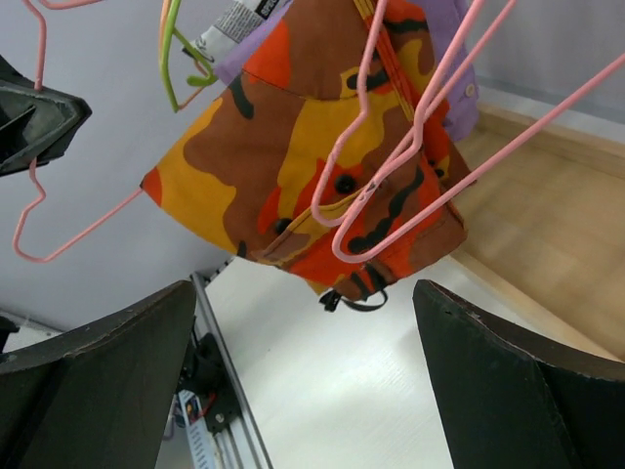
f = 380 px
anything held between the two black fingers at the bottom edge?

No, they're apart and don't appear to be holding anything.

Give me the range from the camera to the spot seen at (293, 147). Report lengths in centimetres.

about 32.1cm

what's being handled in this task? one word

Clothes

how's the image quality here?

Bright enough, slightly soft

